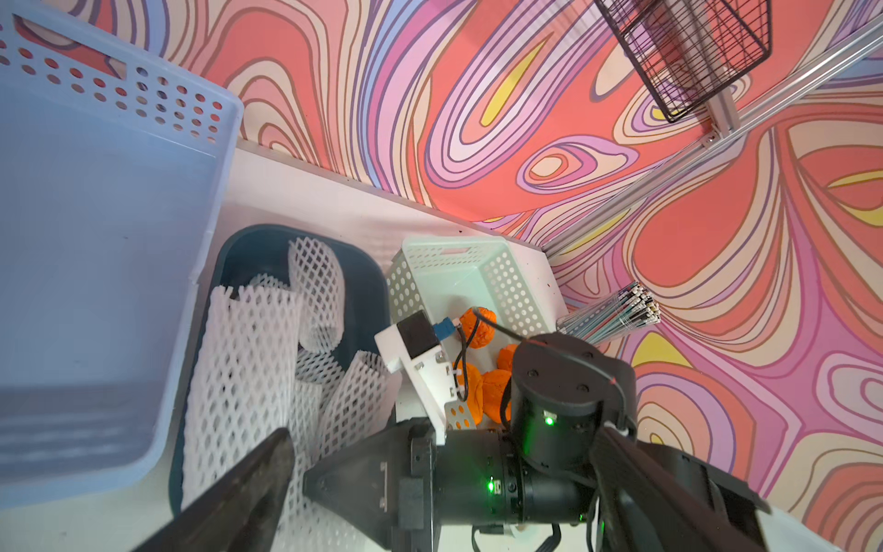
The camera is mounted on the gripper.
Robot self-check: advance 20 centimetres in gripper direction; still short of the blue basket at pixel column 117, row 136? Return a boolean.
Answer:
True
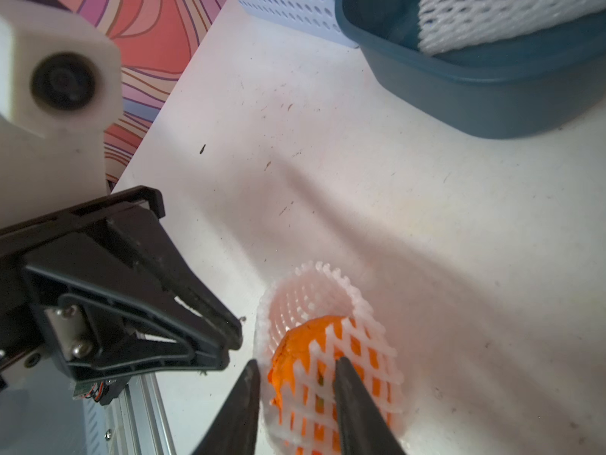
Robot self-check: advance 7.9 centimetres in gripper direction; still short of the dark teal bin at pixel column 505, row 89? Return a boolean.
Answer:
False
